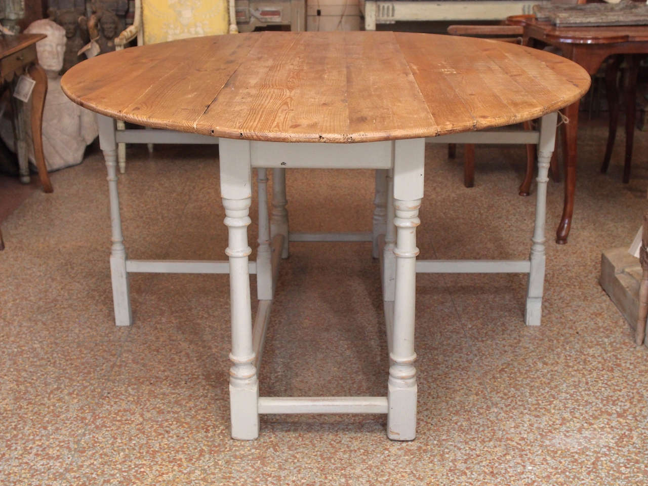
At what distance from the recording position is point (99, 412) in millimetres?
1833

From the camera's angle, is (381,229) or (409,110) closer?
(409,110)

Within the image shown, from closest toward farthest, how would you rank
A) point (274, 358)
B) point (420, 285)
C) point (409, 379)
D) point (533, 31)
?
1. point (409, 379)
2. point (274, 358)
3. point (420, 285)
4. point (533, 31)

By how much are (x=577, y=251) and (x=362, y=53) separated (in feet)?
3.88

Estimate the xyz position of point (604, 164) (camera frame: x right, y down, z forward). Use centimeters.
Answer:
(132, -37, 367)

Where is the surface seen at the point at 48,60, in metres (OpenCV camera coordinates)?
(-1.36, -0.90, 3.88)

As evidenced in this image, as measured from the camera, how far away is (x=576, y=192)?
11.2 ft

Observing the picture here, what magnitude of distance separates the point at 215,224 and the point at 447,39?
3.89 feet

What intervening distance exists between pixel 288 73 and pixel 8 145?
238 centimetres

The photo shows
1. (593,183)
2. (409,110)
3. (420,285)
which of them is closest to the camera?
(409,110)

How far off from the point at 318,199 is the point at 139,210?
2.46 ft

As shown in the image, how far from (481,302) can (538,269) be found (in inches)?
10.7

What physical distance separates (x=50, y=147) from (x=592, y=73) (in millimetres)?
2539

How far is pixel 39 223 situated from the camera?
3.12 m

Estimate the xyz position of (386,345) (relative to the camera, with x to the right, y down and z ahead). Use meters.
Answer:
(0.17, 0.28, 2.15)

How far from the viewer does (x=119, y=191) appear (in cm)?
349

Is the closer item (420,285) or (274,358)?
(274,358)

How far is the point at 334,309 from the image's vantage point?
2.38 metres

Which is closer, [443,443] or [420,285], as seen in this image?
[443,443]

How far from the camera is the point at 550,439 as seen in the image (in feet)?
5.65

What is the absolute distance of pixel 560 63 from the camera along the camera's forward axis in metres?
1.94

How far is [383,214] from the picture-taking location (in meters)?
2.64

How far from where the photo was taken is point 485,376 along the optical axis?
1.99 metres
